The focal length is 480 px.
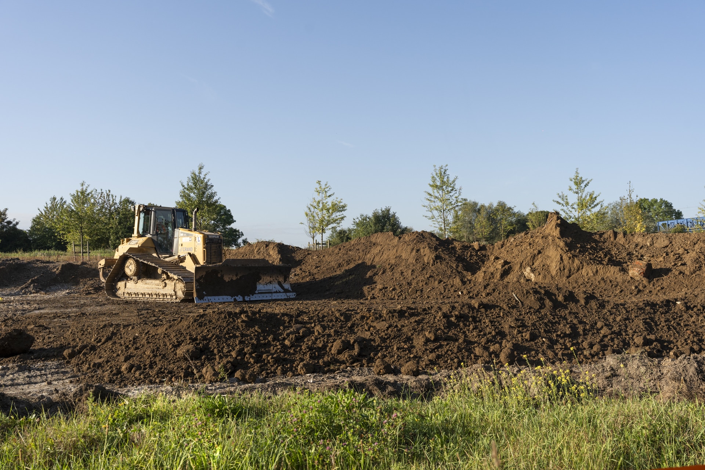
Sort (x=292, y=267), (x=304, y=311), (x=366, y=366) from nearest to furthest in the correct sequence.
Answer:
(x=366, y=366) < (x=304, y=311) < (x=292, y=267)

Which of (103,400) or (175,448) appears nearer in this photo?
(175,448)

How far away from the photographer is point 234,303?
1441 cm

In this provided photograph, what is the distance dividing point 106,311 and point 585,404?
12.5 metres

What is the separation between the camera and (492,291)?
43.3 feet

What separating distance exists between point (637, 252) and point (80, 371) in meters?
16.0

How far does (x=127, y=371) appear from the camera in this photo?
6516 mm

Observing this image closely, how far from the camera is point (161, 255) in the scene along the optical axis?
16.3 m

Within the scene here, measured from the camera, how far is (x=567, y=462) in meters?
3.26

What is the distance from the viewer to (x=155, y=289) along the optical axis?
15.3 meters

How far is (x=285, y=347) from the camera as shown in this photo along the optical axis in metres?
7.43

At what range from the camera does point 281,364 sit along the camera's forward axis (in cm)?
684

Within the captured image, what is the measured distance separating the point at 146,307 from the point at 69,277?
1021 cm

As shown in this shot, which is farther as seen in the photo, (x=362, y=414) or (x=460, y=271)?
(x=460, y=271)

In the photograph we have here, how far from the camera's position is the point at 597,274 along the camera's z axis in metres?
14.4

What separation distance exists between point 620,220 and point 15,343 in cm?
3906

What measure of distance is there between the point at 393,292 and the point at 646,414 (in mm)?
11695

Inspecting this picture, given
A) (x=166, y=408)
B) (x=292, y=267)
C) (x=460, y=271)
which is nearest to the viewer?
(x=166, y=408)

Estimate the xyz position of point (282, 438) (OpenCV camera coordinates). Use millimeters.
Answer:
(-539, 1561, 3648)

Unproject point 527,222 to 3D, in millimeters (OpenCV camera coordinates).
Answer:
(15066, -1093, 41062)

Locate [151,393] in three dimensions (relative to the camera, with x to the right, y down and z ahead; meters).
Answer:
(-2.31, 1.82, 5.46)

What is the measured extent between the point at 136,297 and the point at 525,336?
12747 mm

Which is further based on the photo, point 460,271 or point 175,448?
point 460,271
